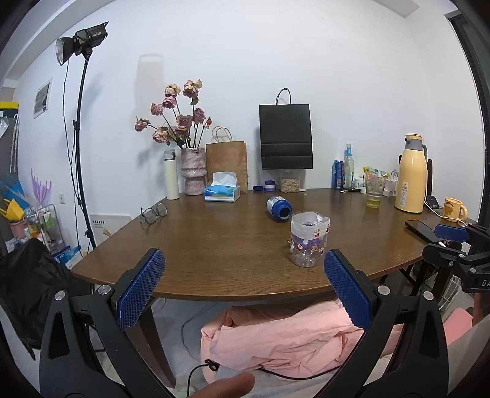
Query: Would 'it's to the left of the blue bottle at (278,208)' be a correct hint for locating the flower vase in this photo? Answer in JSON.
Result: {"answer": "yes"}
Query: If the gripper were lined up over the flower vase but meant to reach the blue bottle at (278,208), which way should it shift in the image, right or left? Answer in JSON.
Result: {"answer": "right"}
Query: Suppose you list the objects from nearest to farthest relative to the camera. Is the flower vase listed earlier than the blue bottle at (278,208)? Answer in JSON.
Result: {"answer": "no"}
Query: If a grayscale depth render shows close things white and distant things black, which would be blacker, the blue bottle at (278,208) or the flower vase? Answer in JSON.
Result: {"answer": "the flower vase"}
